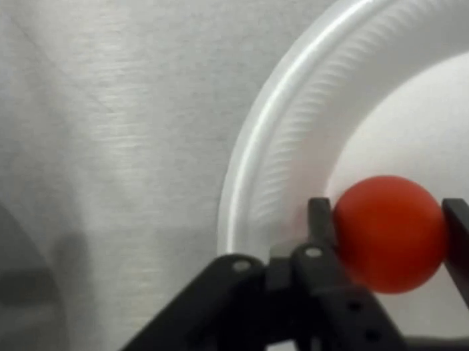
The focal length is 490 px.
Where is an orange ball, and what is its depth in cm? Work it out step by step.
Pixel: (387, 212)
Edge pixels: (382, 176), (400, 292)
Size in the image = sqrt((400 - 382)^2 + (292 - 176)^2) = 117 px
Real size: about 3.8 cm
Depth = focal length * real size / size in the image = 490 * 3.8 / 117 = 15.9 cm
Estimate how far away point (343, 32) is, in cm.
16.0
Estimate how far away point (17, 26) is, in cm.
18.8
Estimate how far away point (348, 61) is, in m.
0.167
